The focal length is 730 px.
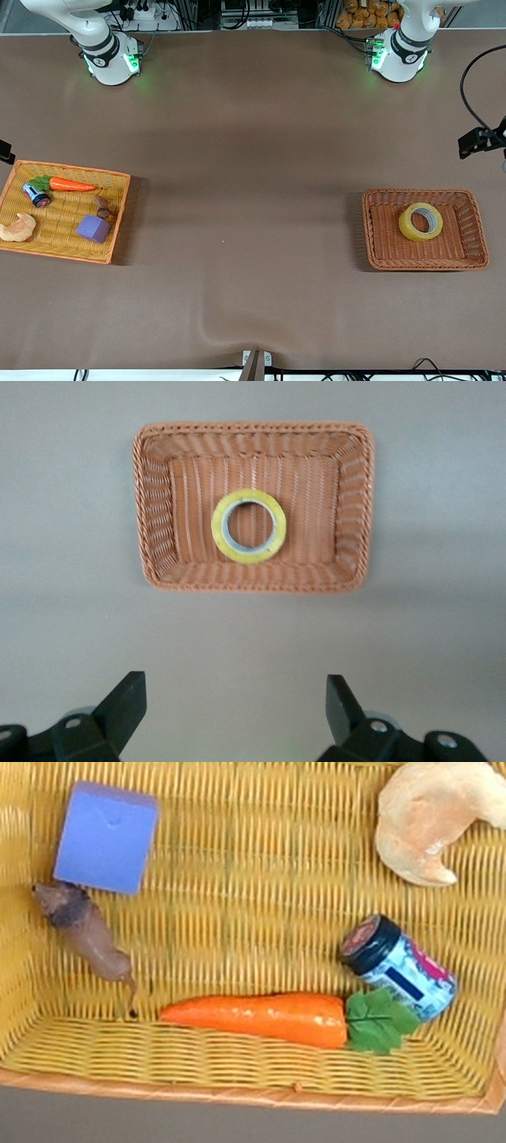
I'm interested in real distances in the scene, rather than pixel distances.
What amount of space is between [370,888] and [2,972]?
0.283m

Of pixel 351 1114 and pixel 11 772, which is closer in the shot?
pixel 11 772

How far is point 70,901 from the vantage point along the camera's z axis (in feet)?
1.577

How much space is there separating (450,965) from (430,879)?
7.6cm

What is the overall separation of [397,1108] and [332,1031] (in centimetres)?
7.3

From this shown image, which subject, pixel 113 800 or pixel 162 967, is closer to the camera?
pixel 113 800

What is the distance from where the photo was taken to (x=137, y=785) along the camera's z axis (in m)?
0.529

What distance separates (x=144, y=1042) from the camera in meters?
0.556

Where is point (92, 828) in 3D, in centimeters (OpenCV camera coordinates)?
(-10.8, -8.3, 47.6)

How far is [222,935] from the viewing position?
56.5 cm

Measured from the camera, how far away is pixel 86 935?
0.497 meters

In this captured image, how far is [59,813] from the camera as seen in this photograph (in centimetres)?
52.6

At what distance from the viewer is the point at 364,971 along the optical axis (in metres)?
0.546

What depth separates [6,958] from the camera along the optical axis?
0.510 meters

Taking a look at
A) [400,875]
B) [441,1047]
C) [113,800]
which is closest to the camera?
[113,800]

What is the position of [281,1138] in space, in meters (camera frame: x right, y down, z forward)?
(0.022, 0.152, 0.607)

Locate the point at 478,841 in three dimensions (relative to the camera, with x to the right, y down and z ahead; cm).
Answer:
(16.1, -8.0, 53.8)

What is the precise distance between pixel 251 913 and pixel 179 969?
7.2cm

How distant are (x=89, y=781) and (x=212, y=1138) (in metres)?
0.301

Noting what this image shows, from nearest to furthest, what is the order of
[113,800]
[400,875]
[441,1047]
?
1. [113,800]
2. [400,875]
3. [441,1047]

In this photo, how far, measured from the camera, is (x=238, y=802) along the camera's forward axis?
1.779ft

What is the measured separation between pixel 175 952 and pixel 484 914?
0.761ft
